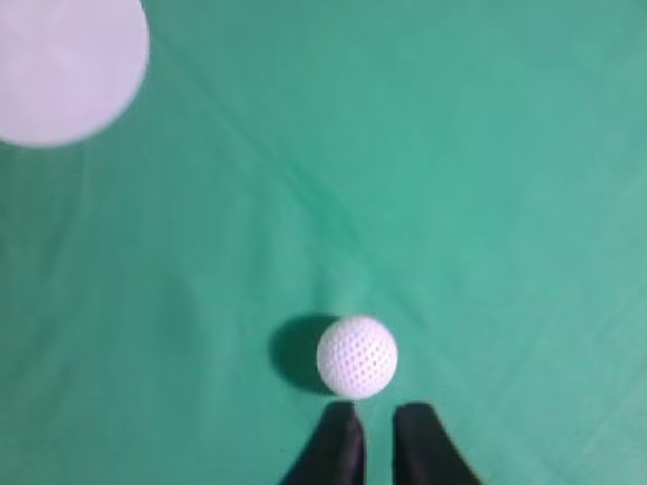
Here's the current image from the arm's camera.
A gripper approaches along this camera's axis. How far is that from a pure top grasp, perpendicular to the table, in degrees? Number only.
13
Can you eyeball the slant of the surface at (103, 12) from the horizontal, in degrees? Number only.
8
